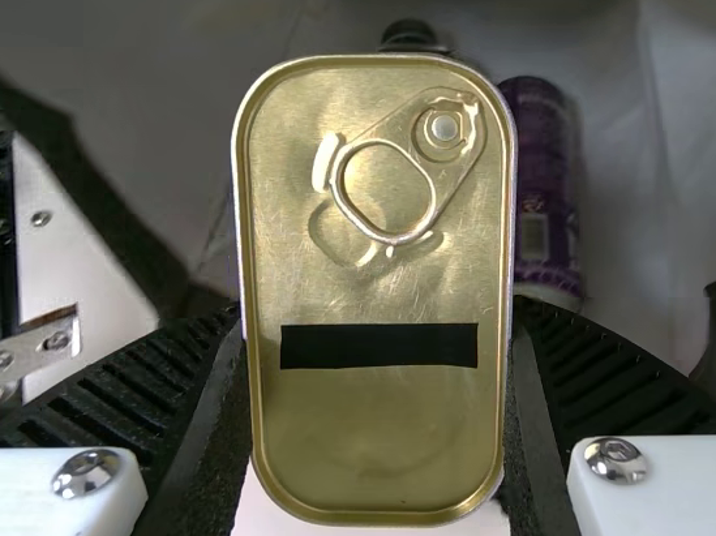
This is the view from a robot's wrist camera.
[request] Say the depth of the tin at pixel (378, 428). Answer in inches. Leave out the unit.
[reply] 4.0
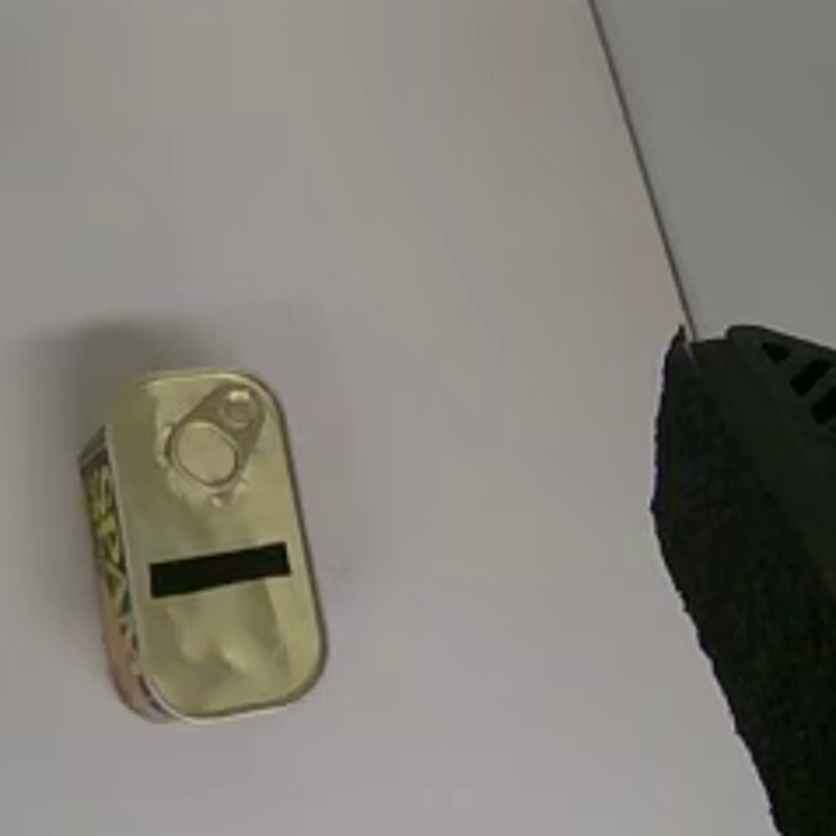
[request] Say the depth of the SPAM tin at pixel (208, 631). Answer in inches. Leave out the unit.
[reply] 15.4
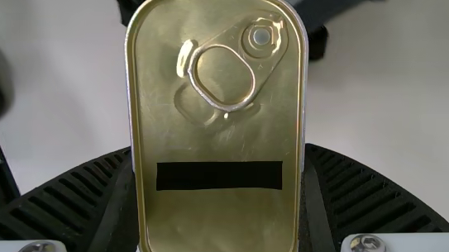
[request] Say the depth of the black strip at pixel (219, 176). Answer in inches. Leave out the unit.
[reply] 4.0
